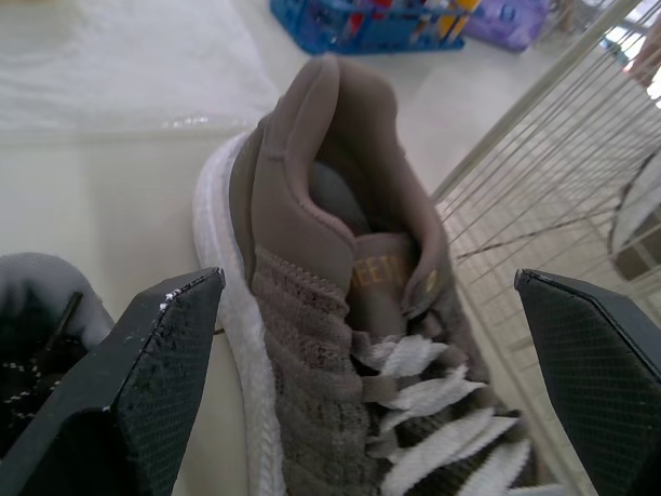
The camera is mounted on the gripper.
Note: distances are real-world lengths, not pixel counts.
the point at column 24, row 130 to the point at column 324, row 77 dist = 0.164 meters
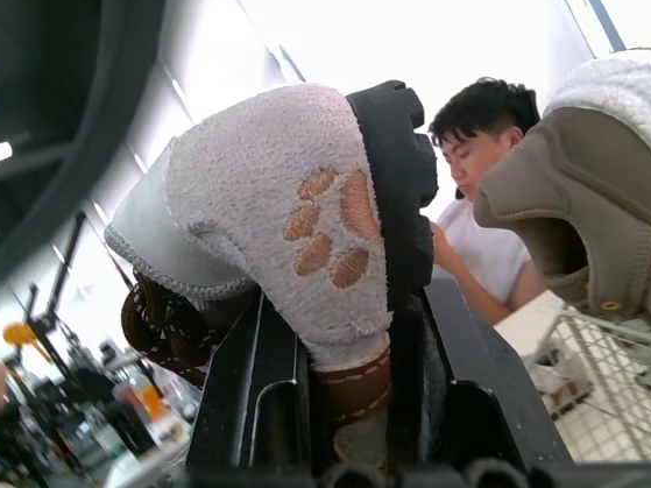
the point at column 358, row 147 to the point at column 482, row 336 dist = 0.032 meters
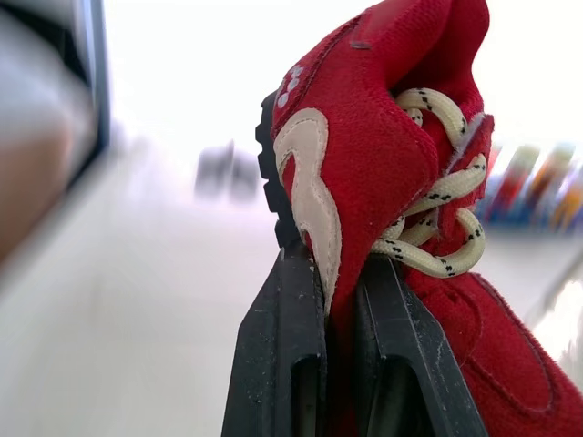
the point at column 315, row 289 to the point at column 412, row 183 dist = 0.026 meters
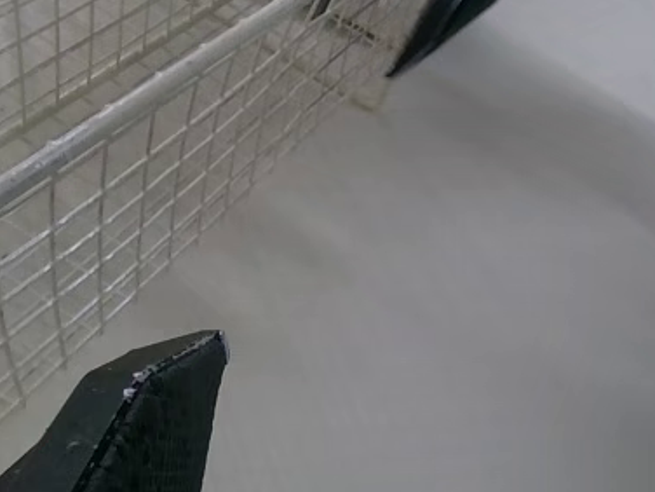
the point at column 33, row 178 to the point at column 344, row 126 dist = 0.189 meters
